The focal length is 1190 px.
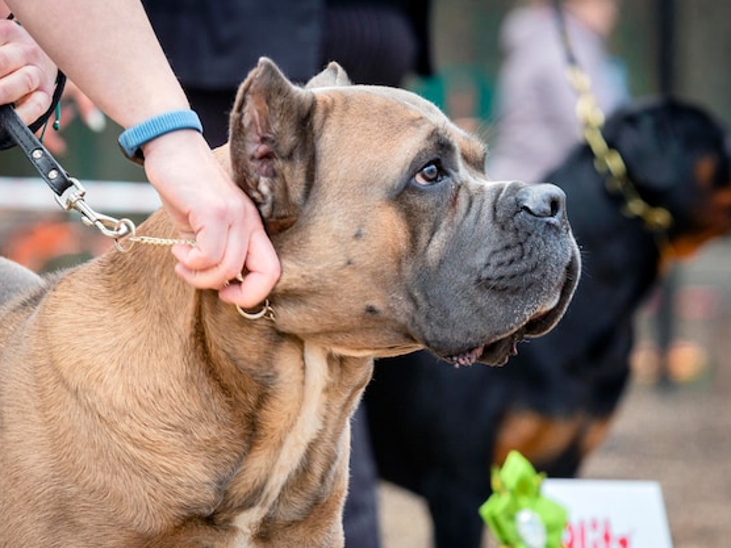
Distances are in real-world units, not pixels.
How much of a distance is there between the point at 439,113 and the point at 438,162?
0.58 feet

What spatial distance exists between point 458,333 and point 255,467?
1.61 feet

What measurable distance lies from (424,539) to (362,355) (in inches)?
155

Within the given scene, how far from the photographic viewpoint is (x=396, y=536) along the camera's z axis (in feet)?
20.5

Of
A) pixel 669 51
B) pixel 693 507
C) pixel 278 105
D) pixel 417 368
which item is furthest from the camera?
pixel 669 51

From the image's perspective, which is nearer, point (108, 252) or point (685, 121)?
point (108, 252)

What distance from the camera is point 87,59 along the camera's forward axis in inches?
89.7

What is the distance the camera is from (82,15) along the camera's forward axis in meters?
2.27

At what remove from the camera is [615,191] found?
4.87m

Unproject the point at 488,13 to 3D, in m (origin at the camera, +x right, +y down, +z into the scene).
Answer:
(0.98, -2.07, 9.46)

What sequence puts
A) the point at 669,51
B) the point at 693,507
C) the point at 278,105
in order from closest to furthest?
the point at 278,105 < the point at 693,507 < the point at 669,51

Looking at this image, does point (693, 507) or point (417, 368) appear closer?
point (417, 368)

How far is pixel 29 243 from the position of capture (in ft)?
24.9

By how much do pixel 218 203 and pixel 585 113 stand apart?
300cm

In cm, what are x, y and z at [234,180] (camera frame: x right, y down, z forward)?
(-25, -18, 228)

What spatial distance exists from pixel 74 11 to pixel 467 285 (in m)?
0.93

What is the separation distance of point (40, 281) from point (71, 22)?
31.0 inches

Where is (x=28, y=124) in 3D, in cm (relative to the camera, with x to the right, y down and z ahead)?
(-76, -34, 270)

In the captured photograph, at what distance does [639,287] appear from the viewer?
491 cm

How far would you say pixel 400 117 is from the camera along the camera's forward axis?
8.05ft

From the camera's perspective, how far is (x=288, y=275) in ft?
7.75

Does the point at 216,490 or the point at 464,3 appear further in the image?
the point at 464,3

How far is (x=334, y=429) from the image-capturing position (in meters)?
2.57
